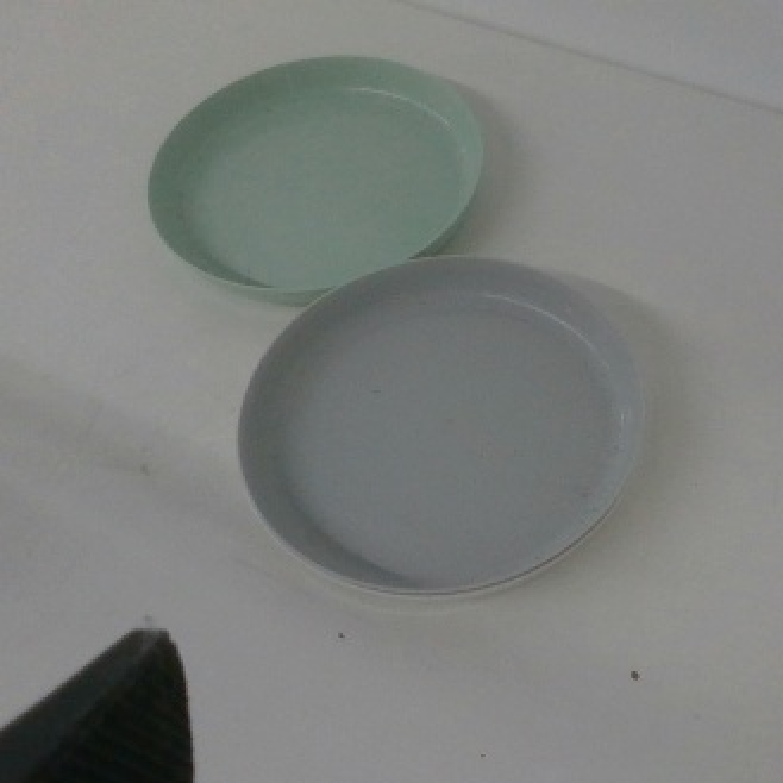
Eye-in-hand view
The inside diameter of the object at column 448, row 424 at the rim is 168 mm.
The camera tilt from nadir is 36 deg.
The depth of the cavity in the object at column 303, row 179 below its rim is 16 mm.
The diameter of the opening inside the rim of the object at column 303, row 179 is 165 mm.
